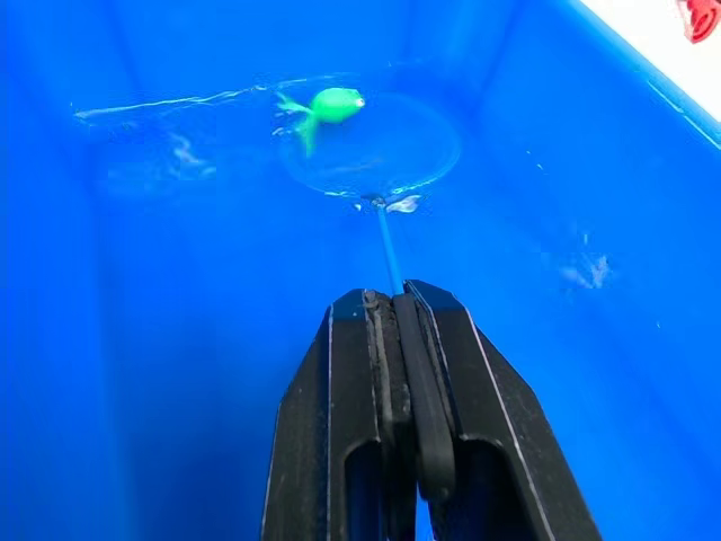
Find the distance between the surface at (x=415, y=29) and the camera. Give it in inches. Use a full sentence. Along the camera's viewing axis, the surface at (x=415, y=29) is 8.1 inches out.
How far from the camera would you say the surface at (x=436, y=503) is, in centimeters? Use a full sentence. The surface at (x=436, y=503) appears at a camera distance of 5.9 centimeters.
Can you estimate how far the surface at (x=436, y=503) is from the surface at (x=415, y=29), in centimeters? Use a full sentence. In the real scene, the surface at (x=415, y=29) and the surface at (x=436, y=503) are separated by 20.5 centimeters, point to point.
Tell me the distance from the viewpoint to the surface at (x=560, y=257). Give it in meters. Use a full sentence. The surface at (x=560, y=257) is at a depth of 0.177 meters.
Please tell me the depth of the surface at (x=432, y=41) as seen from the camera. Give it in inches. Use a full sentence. Relative to the camera, the surface at (x=432, y=41) sits at a depth of 8.3 inches.
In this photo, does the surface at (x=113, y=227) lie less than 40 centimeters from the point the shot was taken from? yes
